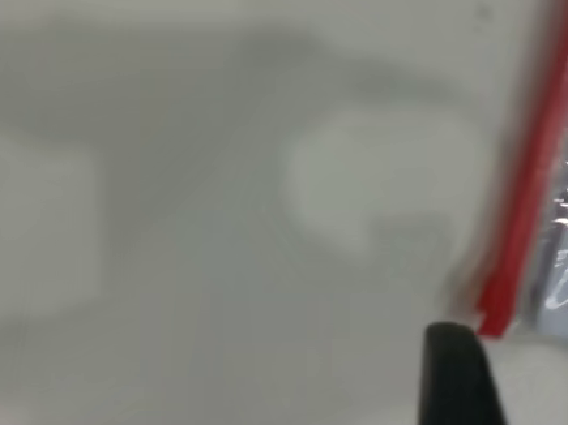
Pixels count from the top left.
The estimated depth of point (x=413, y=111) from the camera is 22.1 centimetres.
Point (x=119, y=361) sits 22.1 centimetres from the camera.
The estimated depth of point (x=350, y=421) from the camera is 23.4 centimetres.
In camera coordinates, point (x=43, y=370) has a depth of 21.8 centimetres.
